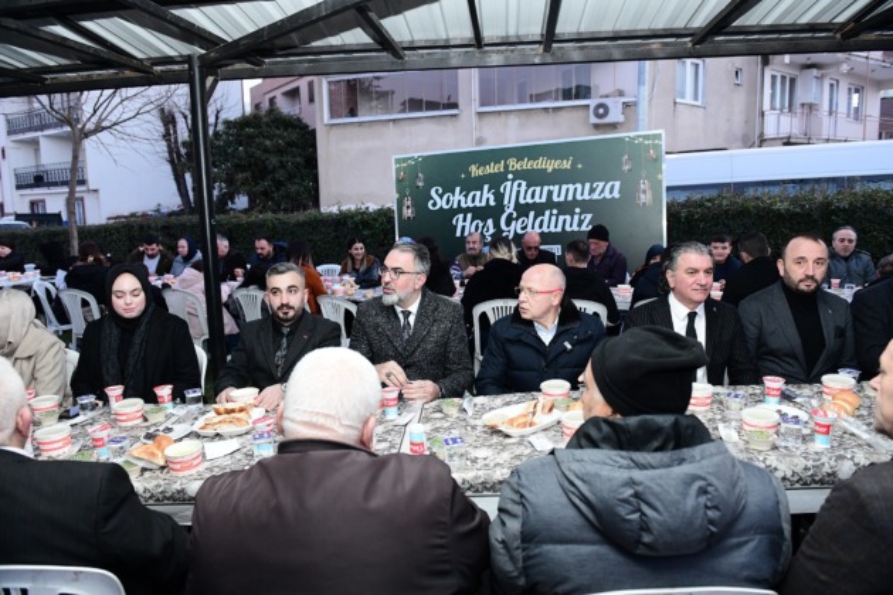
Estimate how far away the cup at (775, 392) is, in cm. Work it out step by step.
Opposite edges: (773, 376), (773, 404)
True size: about 10.2 cm
Size in pixels = 404 - 376 = 28 px
Focal length: about 590 px
Distance = focal length * true size / size in pixels = 590 * 10.2 / 28 = 214.9 cm
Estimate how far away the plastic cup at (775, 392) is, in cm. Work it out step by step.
Opposite edges: (773, 376), (773, 404)
True size: about 10.2 cm
Size in pixels = 404 - 376 = 28 px
Distance = focal length * true size / size in pixels = 590 * 10.2 / 28 = 214.9 cm
